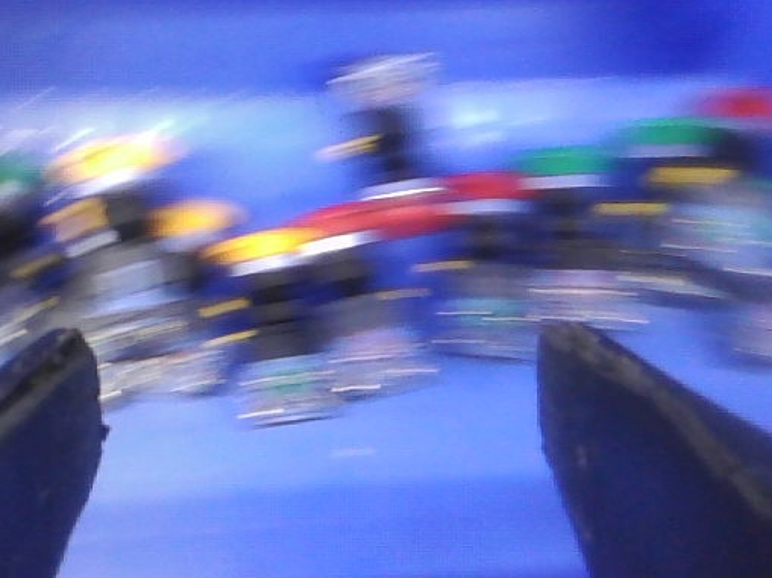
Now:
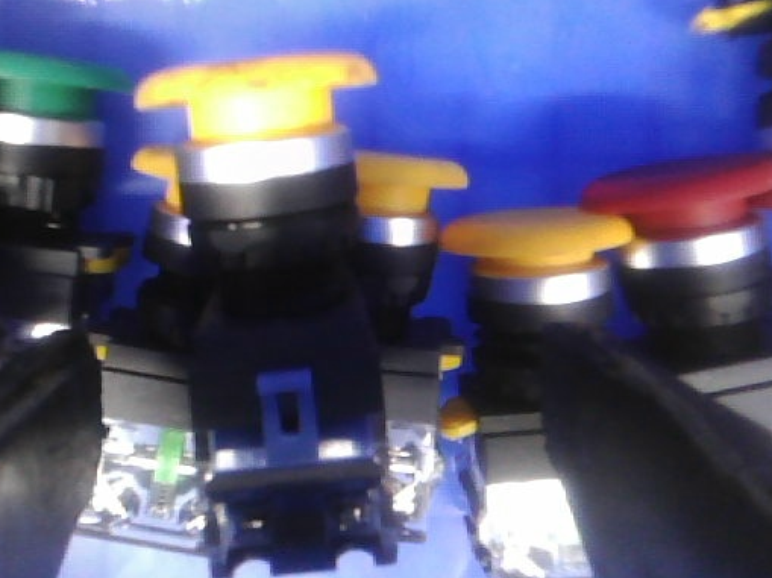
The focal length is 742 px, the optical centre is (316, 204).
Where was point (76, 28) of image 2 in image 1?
[37, 156]
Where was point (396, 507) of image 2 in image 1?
[205, 384]
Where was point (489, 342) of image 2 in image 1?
[254, 297]
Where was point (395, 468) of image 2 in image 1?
[204, 361]
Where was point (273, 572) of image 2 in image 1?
[132, 363]
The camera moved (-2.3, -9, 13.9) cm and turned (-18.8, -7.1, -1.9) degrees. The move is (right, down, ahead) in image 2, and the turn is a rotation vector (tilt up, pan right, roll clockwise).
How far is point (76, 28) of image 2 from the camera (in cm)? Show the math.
In image 1: (37, 156)
Lens distortion: small
With the camera's turn undone = (37, 156) rotated by (18.8, 7.1, 1.9) degrees = (127, -105)
Disparity in y = -105 - 28 = -133 px
Pixels from centre = -105 - 204 = -309 px
Depth = (focal length * move down - pixels from centre * move ahead) / disparity = (742 * (-9) - (-309) * 13.9) / (-133) = (-6678 - (-4295.1)) / (-133) = -2382.9 / (-133) = 17.9 cm
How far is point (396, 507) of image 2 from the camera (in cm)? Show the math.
In image 1: (205, 384)
Lens distortion: small
With the camera's turn undone = (205, 384) rotated by (18.8, 7.1, 1.9) degrees = (298, 134)
Disparity in y = 134 - 507 = -373 px
Pixels from centre = 134 - 204 = -70 px
Depth = (focal length * move down - pixels from centre * move ahead) / disparity = (742 * (-9) - (-70) * 13.9) / (-373) = (-6678 - (-973)) / (-373) = -5705 / (-373) = 15.3 cm
